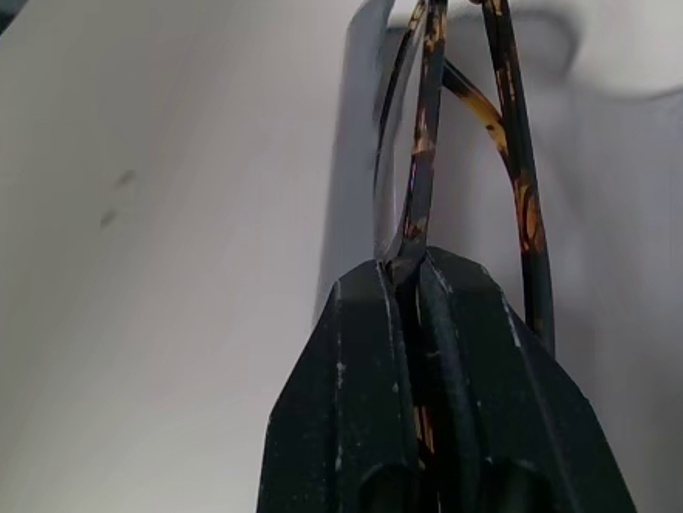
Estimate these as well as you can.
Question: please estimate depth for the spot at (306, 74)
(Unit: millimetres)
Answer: 173

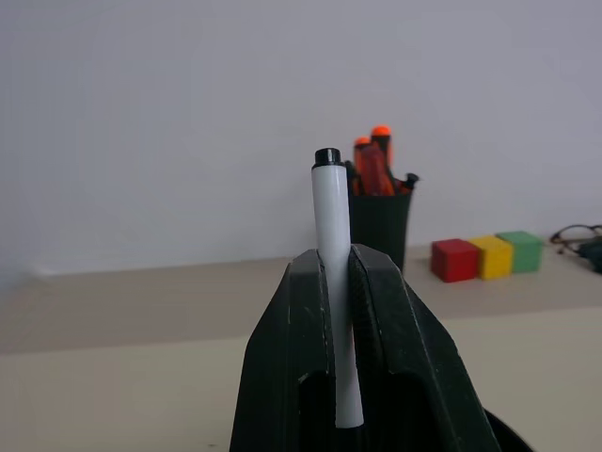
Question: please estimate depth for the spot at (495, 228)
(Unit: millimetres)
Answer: 572

